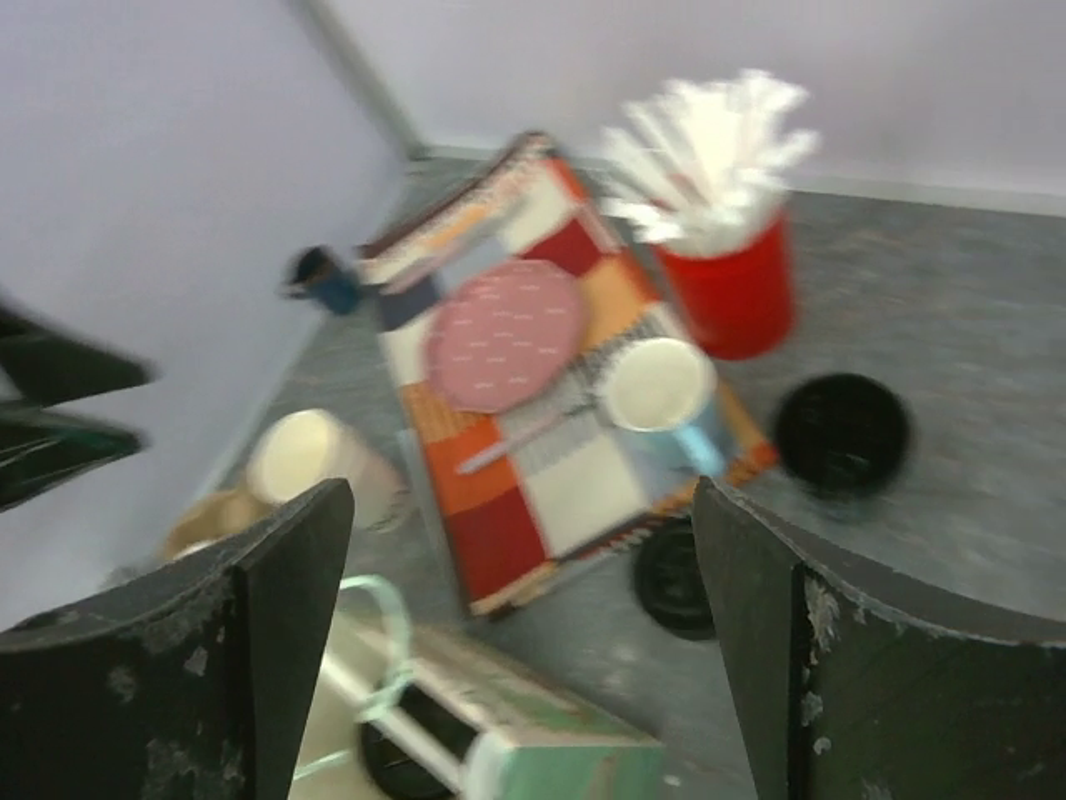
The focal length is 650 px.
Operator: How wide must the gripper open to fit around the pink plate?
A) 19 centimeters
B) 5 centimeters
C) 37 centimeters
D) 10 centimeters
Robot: A
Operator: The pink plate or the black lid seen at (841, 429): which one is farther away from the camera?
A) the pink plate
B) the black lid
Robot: A
